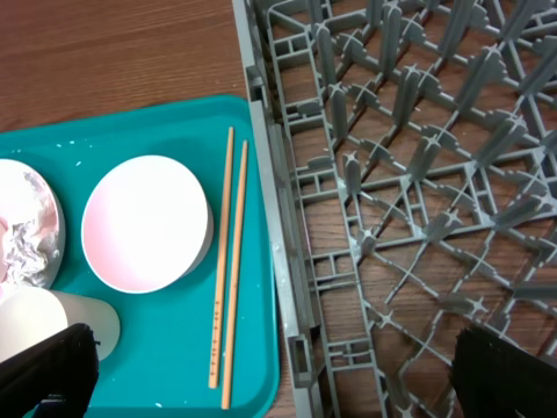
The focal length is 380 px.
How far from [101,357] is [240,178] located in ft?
0.678

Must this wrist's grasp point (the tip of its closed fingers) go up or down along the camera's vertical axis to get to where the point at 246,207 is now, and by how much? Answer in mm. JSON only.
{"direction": "up", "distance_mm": 36}

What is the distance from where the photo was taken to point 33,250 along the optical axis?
34.6 centimetres

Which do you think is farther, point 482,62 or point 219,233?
point 219,233

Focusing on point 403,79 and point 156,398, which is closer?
point 403,79

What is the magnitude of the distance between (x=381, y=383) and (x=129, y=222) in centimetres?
26.4

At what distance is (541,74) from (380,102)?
0.121m

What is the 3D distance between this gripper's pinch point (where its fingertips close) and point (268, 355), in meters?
0.246

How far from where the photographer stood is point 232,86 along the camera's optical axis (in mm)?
391

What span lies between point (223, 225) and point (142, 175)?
0.088 meters

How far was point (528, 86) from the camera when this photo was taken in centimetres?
30.5

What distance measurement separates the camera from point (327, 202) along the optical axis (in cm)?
34.1

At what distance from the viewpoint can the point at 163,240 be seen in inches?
14.12

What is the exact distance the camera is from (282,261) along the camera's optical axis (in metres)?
0.237

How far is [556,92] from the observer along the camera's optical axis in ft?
1.032

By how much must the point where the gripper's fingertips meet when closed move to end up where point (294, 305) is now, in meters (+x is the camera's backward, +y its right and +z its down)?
(-0.136, 0.011, 0.025)

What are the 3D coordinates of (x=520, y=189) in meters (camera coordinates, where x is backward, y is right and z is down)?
(-0.300, 0.192, -0.015)

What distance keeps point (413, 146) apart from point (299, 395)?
22.6cm

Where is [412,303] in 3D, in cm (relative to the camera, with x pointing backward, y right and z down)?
(-30.9, 10.9, 7.7)

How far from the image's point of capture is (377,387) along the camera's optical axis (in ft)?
0.958

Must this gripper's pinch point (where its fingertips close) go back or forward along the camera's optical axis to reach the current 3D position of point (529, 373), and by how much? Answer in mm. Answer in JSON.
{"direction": "back", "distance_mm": 26}

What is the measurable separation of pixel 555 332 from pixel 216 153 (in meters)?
0.320

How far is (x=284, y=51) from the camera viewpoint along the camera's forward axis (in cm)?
37.5

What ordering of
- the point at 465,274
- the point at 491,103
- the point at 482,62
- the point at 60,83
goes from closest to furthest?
the point at 482,62 < the point at 465,274 < the point at 491,103 < the point at 60,83

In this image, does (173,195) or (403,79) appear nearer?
(403,79)

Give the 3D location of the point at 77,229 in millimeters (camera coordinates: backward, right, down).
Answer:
(-389, -210, 21)

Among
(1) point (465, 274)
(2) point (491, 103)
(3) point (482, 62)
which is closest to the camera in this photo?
(3) point (482, 62)
